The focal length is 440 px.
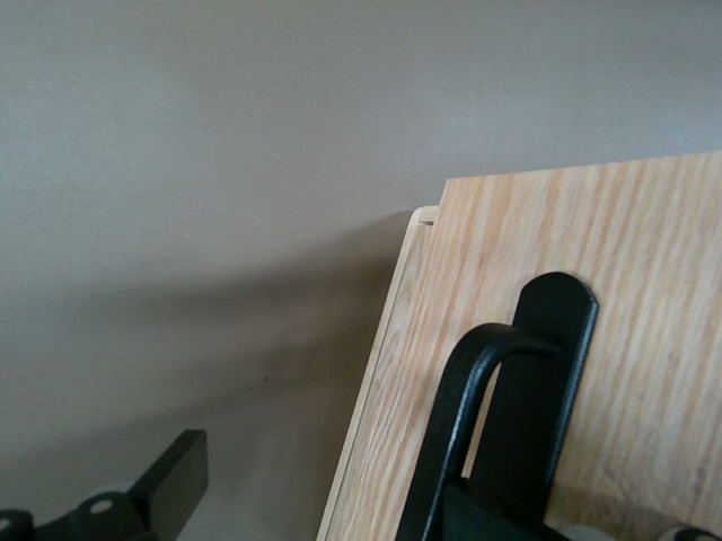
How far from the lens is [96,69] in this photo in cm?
27.9

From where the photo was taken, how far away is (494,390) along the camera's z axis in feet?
0.624

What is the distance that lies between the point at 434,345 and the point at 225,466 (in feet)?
0.701

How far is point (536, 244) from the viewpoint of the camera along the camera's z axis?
0.678 ft

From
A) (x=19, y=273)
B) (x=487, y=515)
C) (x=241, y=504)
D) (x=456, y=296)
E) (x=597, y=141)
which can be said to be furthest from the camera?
(x=597, y=141)

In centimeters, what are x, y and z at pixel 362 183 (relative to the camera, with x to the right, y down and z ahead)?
(-0.1, -7.9, 37.1)

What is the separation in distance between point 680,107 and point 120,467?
2.336 ft

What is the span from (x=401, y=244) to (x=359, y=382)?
0.131 meters

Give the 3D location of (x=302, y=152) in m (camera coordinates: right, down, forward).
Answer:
(-0.048, -0.098, 0.345)

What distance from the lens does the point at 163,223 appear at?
308 mm

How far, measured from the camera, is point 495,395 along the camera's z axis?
0.189 meters

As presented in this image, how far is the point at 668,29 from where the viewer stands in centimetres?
51.9

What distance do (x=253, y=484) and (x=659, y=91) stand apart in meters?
0.621

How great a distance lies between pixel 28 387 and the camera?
28.7 centimetres

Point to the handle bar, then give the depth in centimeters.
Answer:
(451, 451), 13.3 centimeters

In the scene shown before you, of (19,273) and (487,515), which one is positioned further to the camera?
(19,273)

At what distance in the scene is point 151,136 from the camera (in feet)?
0.977

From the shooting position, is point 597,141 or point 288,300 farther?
point 597,141
